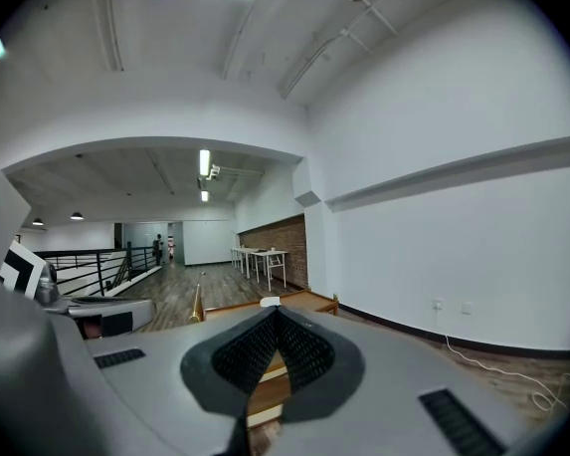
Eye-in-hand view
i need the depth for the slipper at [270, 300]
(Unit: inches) 29.5 in.
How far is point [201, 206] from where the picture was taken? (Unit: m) 5.739 m.
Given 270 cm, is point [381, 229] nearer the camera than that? Yep.
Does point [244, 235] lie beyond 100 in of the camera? Yep.
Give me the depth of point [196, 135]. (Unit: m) 1.318 m.
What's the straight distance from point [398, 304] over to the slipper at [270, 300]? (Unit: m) 1.346 m.
